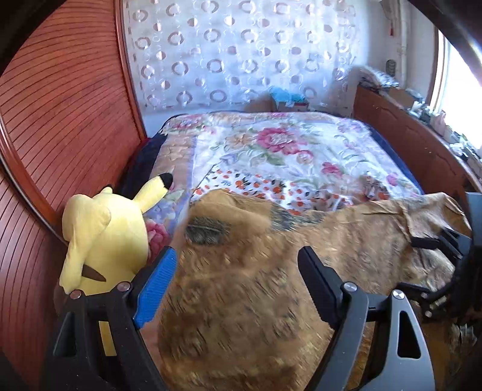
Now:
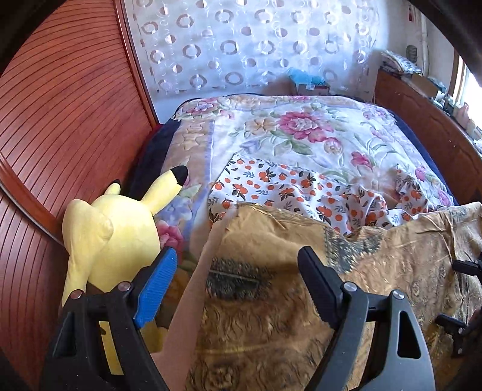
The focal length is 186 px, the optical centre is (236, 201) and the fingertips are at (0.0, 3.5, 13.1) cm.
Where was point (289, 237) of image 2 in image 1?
[245, 208]
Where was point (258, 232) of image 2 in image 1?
[222, 203]
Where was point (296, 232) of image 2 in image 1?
[249, 205]
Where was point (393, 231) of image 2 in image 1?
[338, 211]
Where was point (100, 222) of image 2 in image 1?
[100, 209]
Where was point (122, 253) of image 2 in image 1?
[117, 240]
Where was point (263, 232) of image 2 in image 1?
[225, 203]
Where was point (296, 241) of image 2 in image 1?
[249, 210]
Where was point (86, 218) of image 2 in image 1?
[87, 206]
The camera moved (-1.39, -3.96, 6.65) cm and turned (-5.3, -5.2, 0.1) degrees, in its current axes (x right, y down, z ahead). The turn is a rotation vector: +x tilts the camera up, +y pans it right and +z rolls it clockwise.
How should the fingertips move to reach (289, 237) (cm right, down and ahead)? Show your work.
Same point in image 1: (245, 208)
Lens distortion: small
Without the rotation = (245, 208) rotated by (5.3, 5.2, -0.1) degrees = (262, 191)
Shift in y = 191 − 237 = -46 px
Pixels from centre = 191 − 201 = -10 px
Depth = (focal length × move down − pixels from centre × move ahead) ÷ shift = (186 × (-3.96) − (-10) × 6.65) ÷ (-46) = (-736.56 − (-66.5)) ÷ (-46) = -670.06 ÷ (-46) = 14.6 cm
Right of the camera ≈ 4.4 cm
Down from the camera ≈ 3.0 cm
Offset = (right, down, depth) − fingertips = (4.4, 3.0, 14.6) − (0.0, 3.5, 13.1) = (4.4, -0.5, 1.5) cm
Is that point where the fingertips would close? no
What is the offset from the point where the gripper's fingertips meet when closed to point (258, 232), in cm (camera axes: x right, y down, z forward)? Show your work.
Same point in image 1: (222, 203)
Lens distortion: small
Without the rotation = (222, 203) rotated by (5.3, 5.2, -0.1) degrees = (239, 186)
Shift in y = 186 − 232 = -46 px
Pixels from centre = 186 − 201 = -15 px
Depth = (focal length × move down − pixels from centre × move ahead) ÷ shift = (186 × (-3.96) − (-15) × 6.65) ÷ (-46) = (-736.56 − (-99.75)) ÷ (-46) = -636.81 ÷ (-46) = 13.8 cm
Right of the camera = (x − centre x) × depth ÷ focal length = (258 − 236) × 13.8 ÷ 186 = 1.6 cm
Down from the camera = (y − centre y) × depth ÷ focal length = (232 − 201) × 13.8 ÷ 186 = 2.3 cm
Offset = (right, down, depth) − fingertips = (1.6, 2.3, 13.8) − (0.0, 3.5, 13.1) = (1.6, -1.2, 0.7) cm
Is that point where the fingertips would close? maybe
